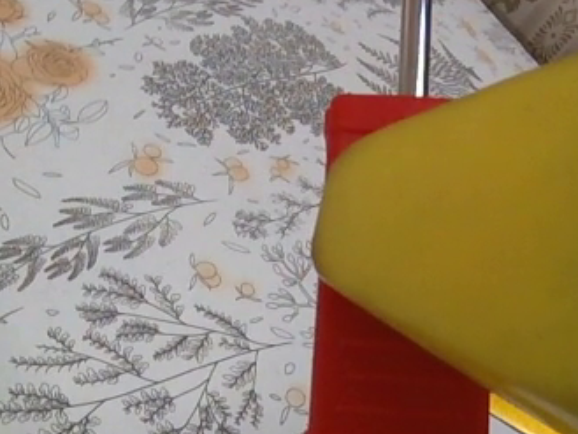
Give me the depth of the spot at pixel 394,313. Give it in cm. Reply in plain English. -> From where the picture was taken, the spot at pixel 394,313 is about 6.4 cm away.
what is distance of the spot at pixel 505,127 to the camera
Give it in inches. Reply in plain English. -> The spot at pixel 505,127 appears at a camera distance of 2.4 in.
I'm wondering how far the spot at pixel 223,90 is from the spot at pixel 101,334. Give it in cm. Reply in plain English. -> As the crow flies, the spot at pixel 101,334 to the spot at pixel 223,90 is 17.1 cm.
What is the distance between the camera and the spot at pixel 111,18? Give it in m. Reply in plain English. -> The spot at pixel 111,18 has a depth from the camera of 0.389 m.
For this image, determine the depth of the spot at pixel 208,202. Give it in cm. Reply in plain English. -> The spot at pixel 208,202 is at a depth of 33.8 cm.
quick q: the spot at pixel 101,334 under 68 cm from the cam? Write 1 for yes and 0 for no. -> 1
